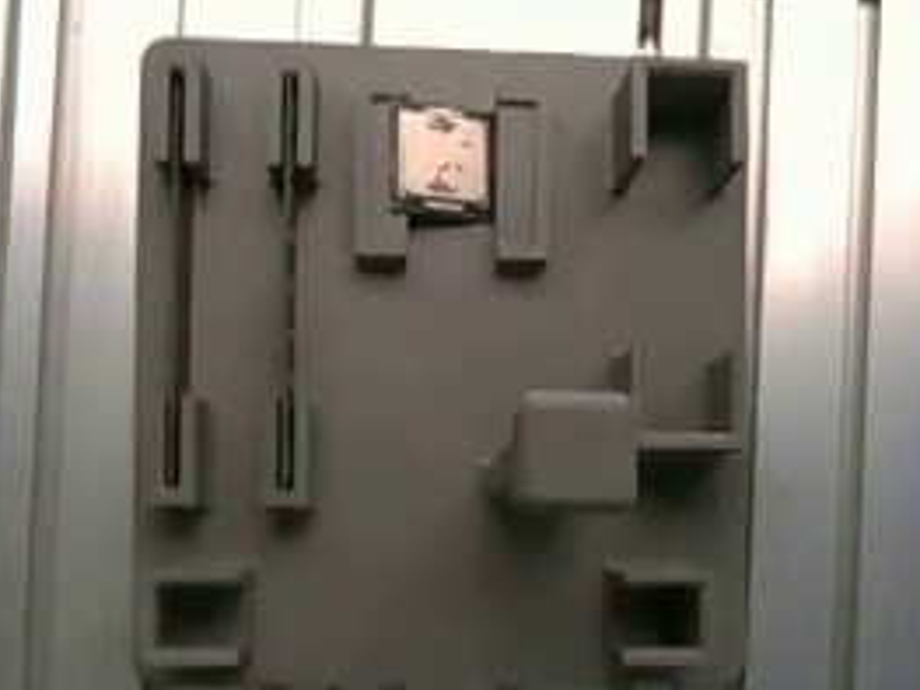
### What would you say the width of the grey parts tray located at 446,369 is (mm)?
~200 millimetres

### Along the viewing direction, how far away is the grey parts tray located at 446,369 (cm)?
~47.0 centimetres

